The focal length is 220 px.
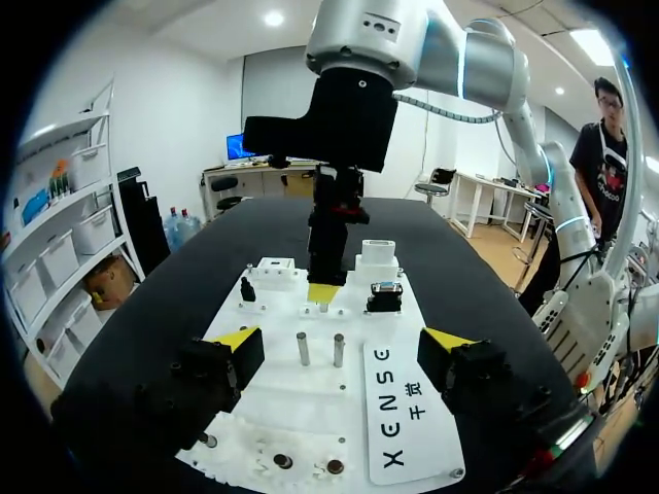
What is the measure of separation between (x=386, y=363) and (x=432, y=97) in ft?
9.982

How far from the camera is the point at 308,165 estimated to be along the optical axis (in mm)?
2205

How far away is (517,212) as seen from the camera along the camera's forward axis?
2771mm

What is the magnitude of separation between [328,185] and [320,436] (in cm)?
18.3

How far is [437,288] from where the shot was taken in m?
0.299

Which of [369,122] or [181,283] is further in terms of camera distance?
[181,283]

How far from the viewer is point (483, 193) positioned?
2575 millimetres

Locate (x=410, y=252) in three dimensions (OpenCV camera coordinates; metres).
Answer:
(0.135, 0.002, 0.400)

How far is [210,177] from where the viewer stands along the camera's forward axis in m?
2.261

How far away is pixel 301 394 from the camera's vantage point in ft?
0.496

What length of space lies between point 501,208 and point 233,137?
417.5cm

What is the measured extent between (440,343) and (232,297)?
0.860 ft

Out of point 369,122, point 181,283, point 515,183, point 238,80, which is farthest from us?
point 238,80

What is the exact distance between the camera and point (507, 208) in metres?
2.647

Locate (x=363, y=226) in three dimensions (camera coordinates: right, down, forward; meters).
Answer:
(0.058, -0.059, 0.516)

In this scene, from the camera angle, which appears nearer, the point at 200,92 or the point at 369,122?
the point at 369,122

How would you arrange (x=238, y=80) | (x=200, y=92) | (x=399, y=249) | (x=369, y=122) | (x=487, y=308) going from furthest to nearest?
(x=238, y=80) > (x=200, y=92) > (x=399, y=249) > (x=487, y=308) > (x=369, y=122)

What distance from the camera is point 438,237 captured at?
18.57 inches

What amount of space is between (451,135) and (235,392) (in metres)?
3.178

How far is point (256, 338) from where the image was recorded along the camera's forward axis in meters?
0.104

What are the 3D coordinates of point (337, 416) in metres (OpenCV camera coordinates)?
(-0.002, 0.129, 0.134)

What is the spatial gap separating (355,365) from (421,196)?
299.6 cm

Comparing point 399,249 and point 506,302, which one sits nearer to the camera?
point 506,302
